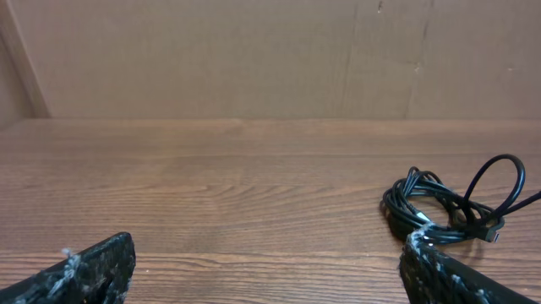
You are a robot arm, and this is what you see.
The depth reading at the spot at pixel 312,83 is 58 centimetres.
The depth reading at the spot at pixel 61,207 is 37 centimetres.
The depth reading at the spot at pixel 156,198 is 38 centimetres.
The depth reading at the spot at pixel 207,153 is 49 centimetres.
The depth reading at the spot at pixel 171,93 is 59 centimetres.
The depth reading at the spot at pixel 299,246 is 31 centimetres.
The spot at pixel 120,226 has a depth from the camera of 33 centimetres.
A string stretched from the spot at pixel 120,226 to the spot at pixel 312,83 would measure 44 centimetres.
